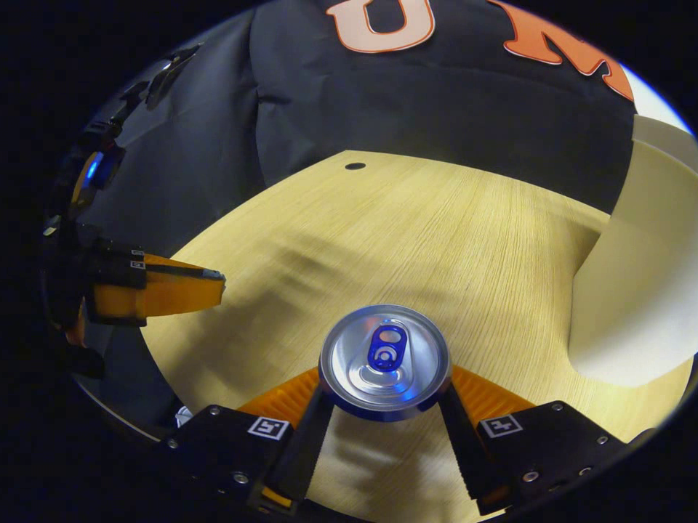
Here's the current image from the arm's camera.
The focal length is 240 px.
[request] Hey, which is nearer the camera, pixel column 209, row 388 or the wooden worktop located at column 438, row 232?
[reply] That would be pixel column 209, row 388.
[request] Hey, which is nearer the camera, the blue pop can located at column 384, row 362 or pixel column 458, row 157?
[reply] That would be the blue pop can located at column 384, row 362.
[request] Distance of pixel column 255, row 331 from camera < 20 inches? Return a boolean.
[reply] true
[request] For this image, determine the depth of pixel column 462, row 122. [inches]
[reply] About 13.1 inches from the camera.
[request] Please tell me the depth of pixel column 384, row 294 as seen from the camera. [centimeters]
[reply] 23.3 centimeters.
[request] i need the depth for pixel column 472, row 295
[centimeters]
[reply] Maybe 21.2 centimeters.
